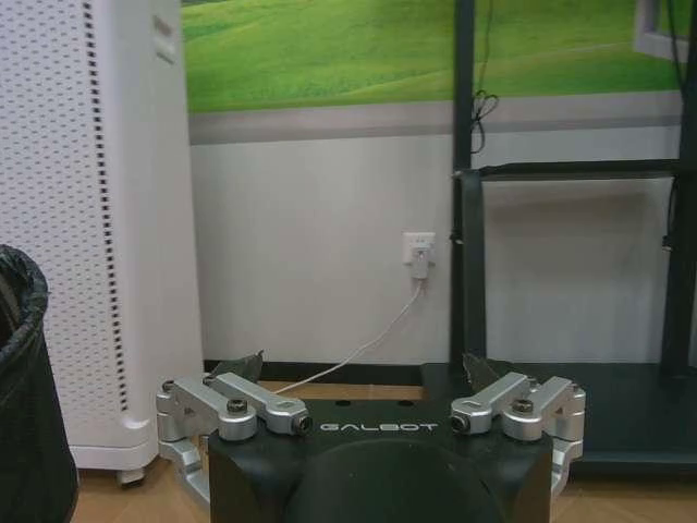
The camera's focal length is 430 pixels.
Operator: Nearer to camera: the point at (21, 224), or the point at (351, 165)?
Robot: point at (21, 224)
Operator: Which is closer to where the photo was taken from, the point at (469, 150) or the point at (256, 109)?
Robot: point at (469, 150)
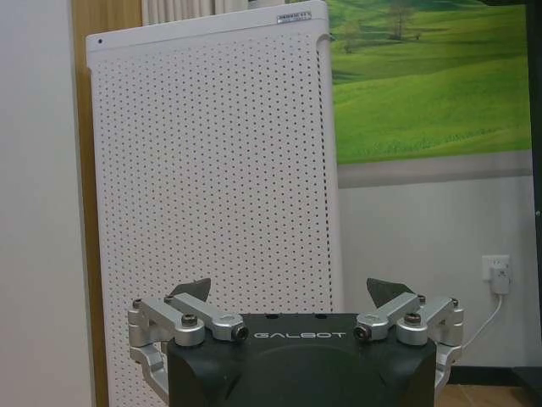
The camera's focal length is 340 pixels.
Operator: Nearer to camera: the point at (177, 58), or the point at (447, 209)?
Robot: point at (177, 58)
Operator: Which is closer to where the photo was taken from, the point at (66, 359) or the point at (356, 130)?
Robot: point at (66, 359)
